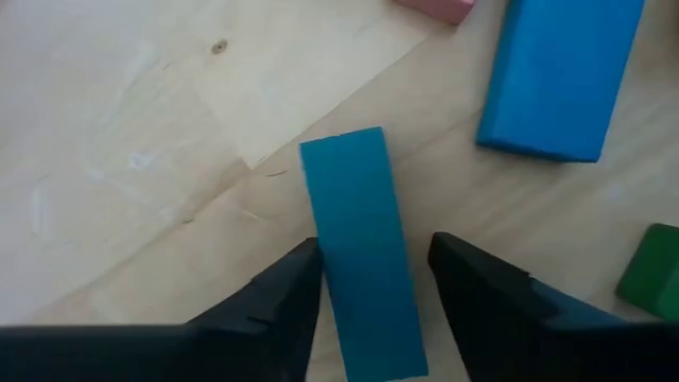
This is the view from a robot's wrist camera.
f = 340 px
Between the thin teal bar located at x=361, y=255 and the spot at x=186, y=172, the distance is 63 mm.
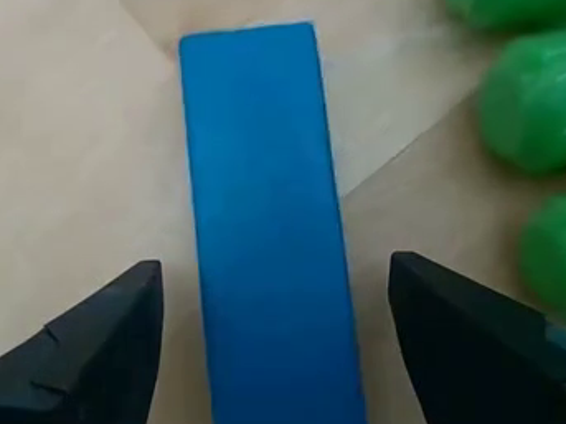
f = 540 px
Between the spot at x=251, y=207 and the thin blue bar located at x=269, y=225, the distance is 5 mm.
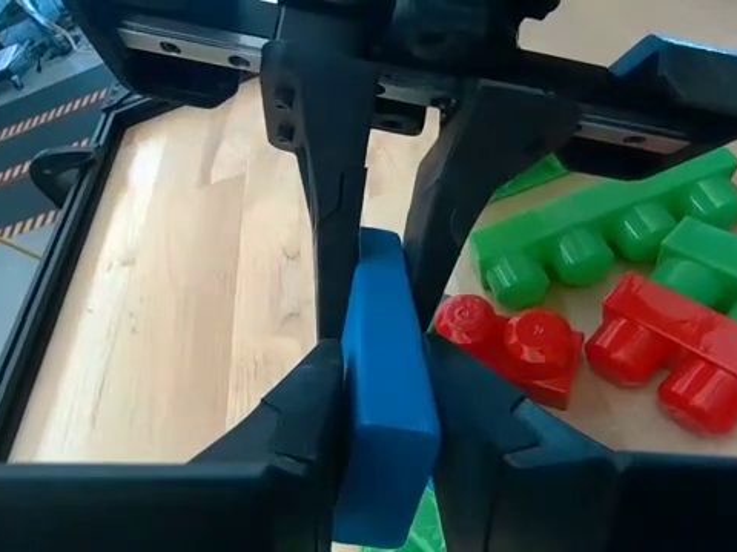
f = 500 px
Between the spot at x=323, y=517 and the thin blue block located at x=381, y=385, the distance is 24 mm.
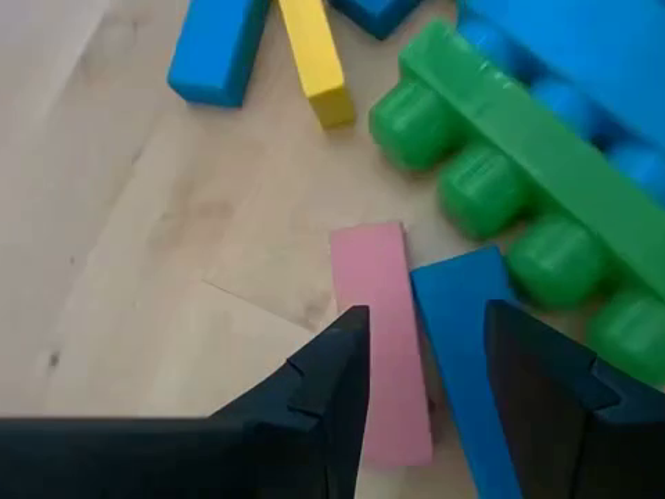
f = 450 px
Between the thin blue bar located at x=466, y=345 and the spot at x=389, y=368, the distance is 24 mm.
